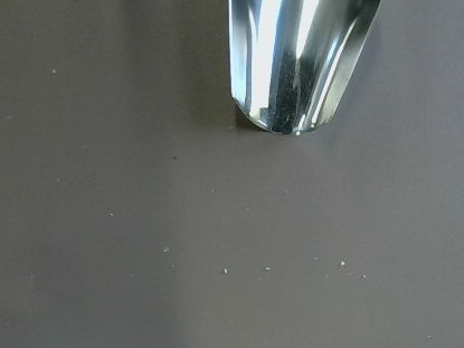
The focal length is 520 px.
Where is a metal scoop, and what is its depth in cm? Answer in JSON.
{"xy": [297, 28], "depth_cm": 33.2}
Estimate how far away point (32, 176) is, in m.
0.344
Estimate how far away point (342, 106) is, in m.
0.356
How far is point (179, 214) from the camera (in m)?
0.351
